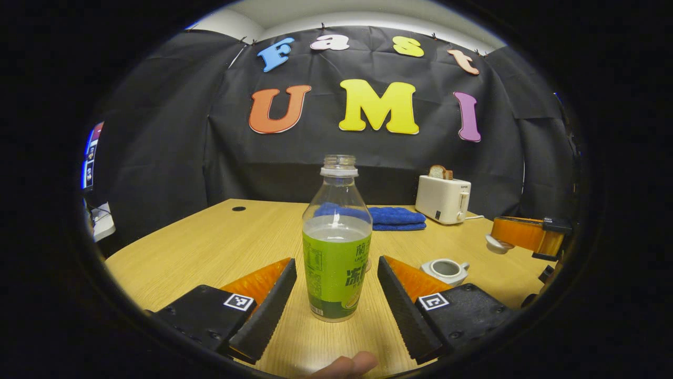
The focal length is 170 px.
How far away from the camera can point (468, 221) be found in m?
0.462

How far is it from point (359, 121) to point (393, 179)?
11.47 inches

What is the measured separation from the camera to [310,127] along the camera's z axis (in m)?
0.615

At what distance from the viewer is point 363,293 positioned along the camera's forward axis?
0.200m

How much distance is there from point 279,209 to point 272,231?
0.191m

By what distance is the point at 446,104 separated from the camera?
56.6 centimetres

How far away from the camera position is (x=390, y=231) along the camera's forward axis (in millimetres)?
425

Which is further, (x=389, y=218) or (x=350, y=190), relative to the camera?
(x=389, y=218)

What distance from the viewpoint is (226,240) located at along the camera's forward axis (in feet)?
1.040

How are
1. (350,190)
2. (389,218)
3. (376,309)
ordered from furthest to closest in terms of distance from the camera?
1. (389,218)
2. (376,309)
3. (350,190)

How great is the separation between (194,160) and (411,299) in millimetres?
855

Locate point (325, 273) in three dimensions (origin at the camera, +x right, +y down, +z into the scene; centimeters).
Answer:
(-0.9, 7.5, 12.4)

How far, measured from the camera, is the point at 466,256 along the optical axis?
10.33 inches

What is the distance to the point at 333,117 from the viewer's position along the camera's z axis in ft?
1.990

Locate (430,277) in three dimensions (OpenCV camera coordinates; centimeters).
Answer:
(7.0, 7.1, 9.6)

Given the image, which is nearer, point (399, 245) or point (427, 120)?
point (399, 245)

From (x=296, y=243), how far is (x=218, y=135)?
685 mm
